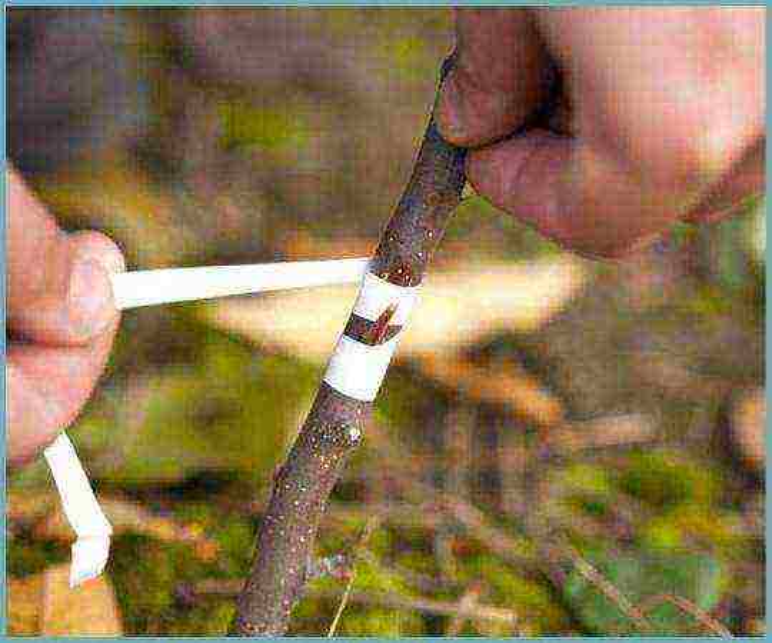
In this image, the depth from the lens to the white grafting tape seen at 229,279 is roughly 262 mm.
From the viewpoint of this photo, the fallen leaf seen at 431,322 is 416 mm away.
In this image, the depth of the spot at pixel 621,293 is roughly 505 mm.
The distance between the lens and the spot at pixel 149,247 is 421 mm.
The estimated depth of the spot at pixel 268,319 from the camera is 397 mm.
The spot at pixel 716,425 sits 455 mm from the camera.
